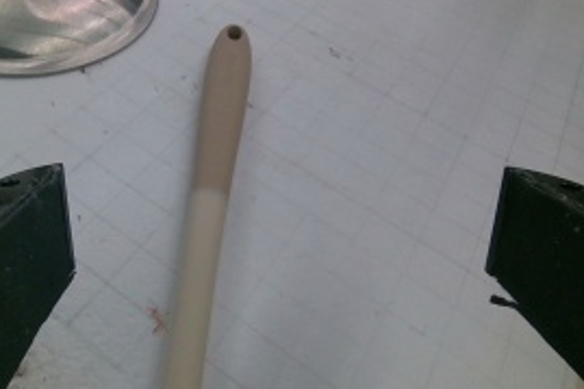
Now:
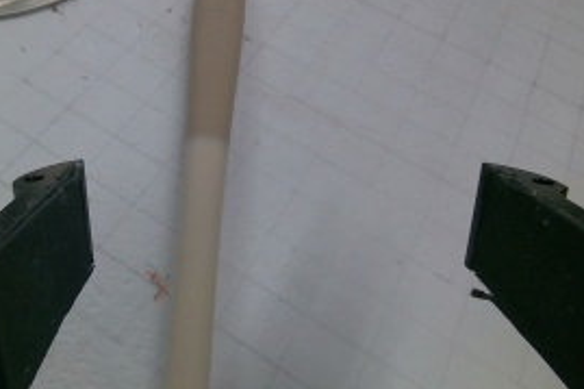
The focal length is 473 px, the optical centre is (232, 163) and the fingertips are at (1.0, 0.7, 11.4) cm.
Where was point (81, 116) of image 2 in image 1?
[99, 165]
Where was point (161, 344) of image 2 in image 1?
[157, 373]
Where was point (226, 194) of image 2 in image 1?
[224, 241]
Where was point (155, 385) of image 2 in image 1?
out of view
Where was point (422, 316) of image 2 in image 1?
[396, 364]
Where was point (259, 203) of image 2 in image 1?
[253, 251]
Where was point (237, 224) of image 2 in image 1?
[232, 269]
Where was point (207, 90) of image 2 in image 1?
[212, 148]
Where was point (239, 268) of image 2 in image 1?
[232, 309]
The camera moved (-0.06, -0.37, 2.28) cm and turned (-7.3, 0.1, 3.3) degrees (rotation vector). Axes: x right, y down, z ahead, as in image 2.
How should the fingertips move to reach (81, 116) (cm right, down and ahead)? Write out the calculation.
In image 1: (99, 165)
Lens distortion: small
With the camera's turn undone = (99, 165) rotated by (7.3, -0.1, -3.3) degrees = (96, 112)
Shift in x = 96 - 81 = 15 px
Pixels from centre = 96 - 232 = -136 px
Depth = (focal length * move right - pixels from centre * move ahead) / shift = (473 * (-0.06) - (-136) * 2.28) / 15 = (-28.38 - (-310.08)) / 15 = 281.7 / 15 = 18.8 cm
Right of the camera = (x - centre x) * depth / focal length = (81 - 232) * 18.8 / 473 = -6.0 cm
Down from the camera = (y - centre y) * depth / focal length = (116 - 163) * 18.8 / 473 = -1.9 cm
From the fingertips = (right, down, depth) - fingertips = (-6.0, -1.9, 18.8) - (1.0, 0.7, 11.4) = (-7.0, -2.6, 7.4) cm
Between the fingers? no
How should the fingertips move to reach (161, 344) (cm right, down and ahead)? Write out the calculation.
In image 1: (157, 373)
Lens distortion: small
With the camera's turn undone = (157, 373) rotated by (7.3, -0.1, -3.3) degrees = (170, 308)
Shift in y = 308 - 344 = -36 px
Pixels from centre = 308 - 163 = 145 px
Depth = (focal length * move down - pixels from centre * move ahead) / shift = (473 * (-0.37) - 145 * 2.28) / (-36) = (-175.01 - 330.6) / (-36) = -505.61 / (-36) = 14.0 cm
Right of the camera = (x - centre x) * depth / focal length = (161 - 232) * 14.0 / 473 = -2.1 cm
Down from the camera = (y - centre y) * depth / focal length = (344 - 163) * 14.0 / 473 = 5.4 cm
From the fingertips = (right, down, depth) - fingertips = (-2.1, 5.4, 14.0) - (1.0, 0.7, 11.4) = (-3.1, 4.7, 2.6) cm
Between the fingers? no
